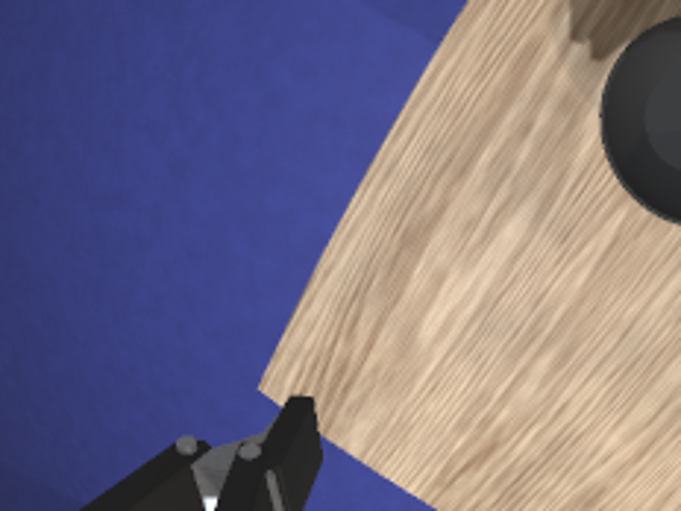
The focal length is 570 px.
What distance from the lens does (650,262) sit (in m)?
0.346

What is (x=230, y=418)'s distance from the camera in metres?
1.476

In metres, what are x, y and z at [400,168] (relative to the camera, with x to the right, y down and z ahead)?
(0.042, -0.062, 0.404)

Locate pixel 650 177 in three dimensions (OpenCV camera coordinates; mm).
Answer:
(193, -51, 318)

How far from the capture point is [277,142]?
1197mm

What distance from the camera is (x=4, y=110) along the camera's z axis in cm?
158.4

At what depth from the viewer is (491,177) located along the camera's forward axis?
1.241 ft

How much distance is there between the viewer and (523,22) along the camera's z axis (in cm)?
34.2

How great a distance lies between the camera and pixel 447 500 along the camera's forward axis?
0.467 meters

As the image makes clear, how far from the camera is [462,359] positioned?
16.68 inches

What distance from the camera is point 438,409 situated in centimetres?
44.4
